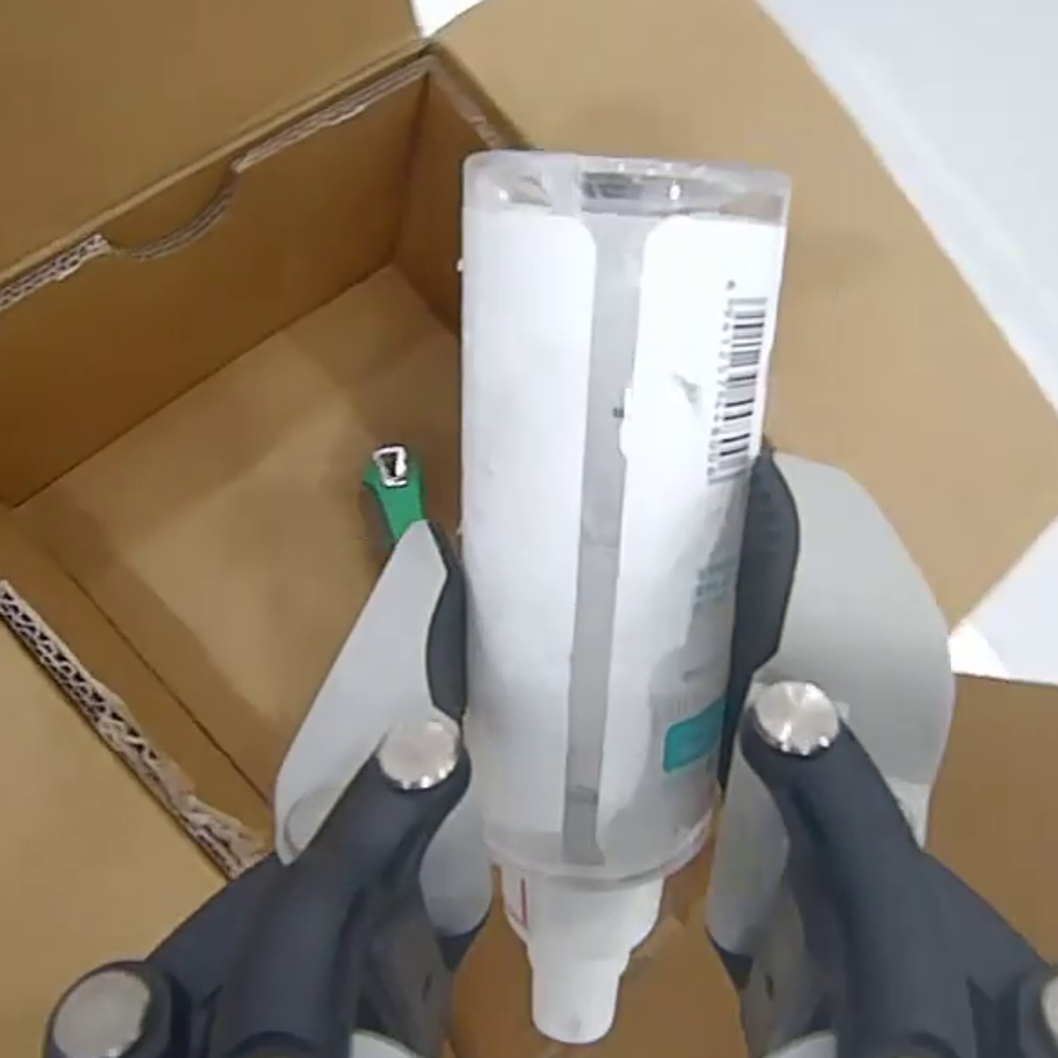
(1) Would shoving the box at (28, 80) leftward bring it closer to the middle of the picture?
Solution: No.
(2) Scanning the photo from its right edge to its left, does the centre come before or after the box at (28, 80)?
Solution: Before.
